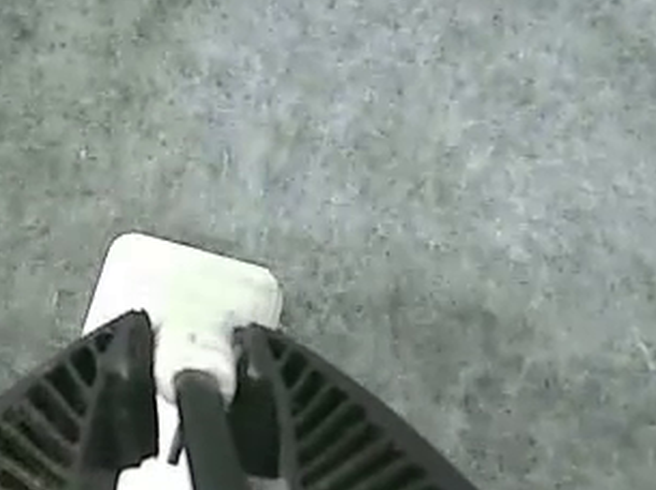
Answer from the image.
Input: So how far away from us is pixel 624,215 in this picture? (in centimeters) Leave out the unit.
Output: 18
Input: the depth at pixel 87,183? (in centimeters) Leave out the unit.
Output: 18
Input: From this vantage point, how far off is pixel 37,428? (in centimeters) Leave out the unit.
Output: 10
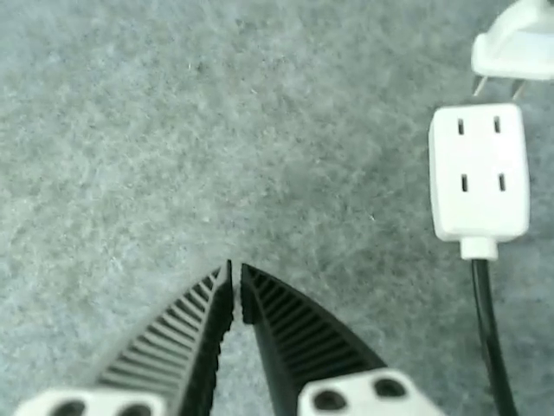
Input: So how far away from us is the white two-prong plug at pixel 511,43 in this picture? (in centimeters) Leave out the unit.
Output: 11
Input: the depth at pixel 112,243? (in centimeters) Leave out the unit.
Output: 19
Input: From this vantage point, how far off is pixel 543,329? (in centimeters) Leave out the unit.
Output: 14
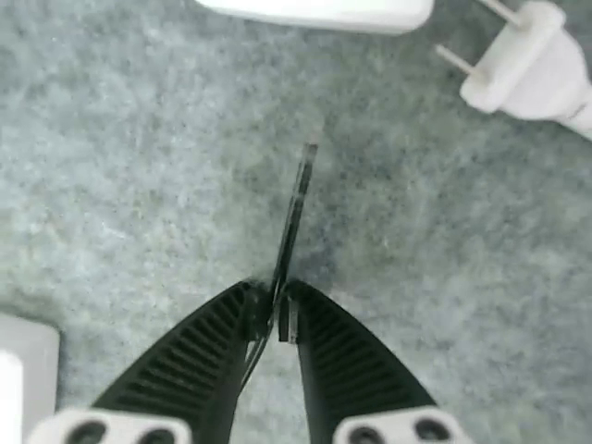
Input: So how far away from us is the white two-prong plug at pixel 527,69 in this picture? (in centimeters) Leave out the unit.
Output: 9
Input: the depth at pixel 9,139? (in centimeters) Leave out the unit.
Output: 12
Input: From this vantage point, how far off is pixel 67,345? (in centimeters) Leave out the unit.
Output: 14
